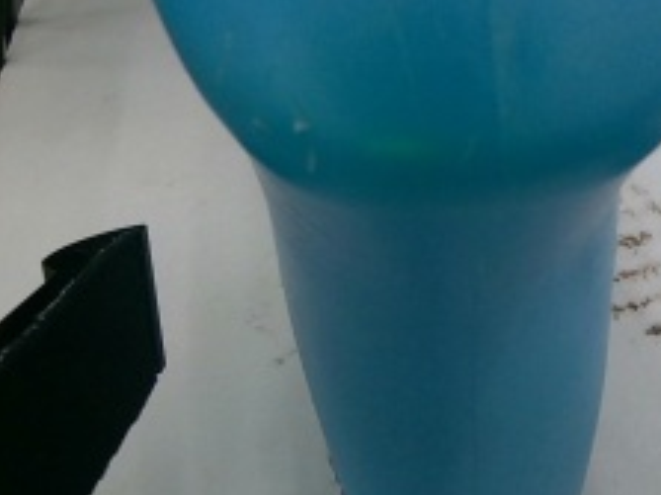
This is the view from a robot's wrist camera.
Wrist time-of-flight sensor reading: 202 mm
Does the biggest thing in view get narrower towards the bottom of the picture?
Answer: Yes, it tapers in towards the bottom.
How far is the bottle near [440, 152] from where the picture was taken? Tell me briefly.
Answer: About 40 millimetres from the camera.
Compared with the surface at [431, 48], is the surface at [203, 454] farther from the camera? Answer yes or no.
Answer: Yes.
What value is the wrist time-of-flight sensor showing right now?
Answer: 202 mm
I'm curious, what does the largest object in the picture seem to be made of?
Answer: It looks like it's made of smooth plastic.
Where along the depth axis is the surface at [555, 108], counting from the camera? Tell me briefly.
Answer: Around 39 millimetres.
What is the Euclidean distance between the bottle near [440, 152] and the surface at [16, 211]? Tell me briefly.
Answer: About 267 millimetres apart.
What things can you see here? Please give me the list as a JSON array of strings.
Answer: ["blue bottle-like object", "black gripper finger", "pale surface with some brown marks"]
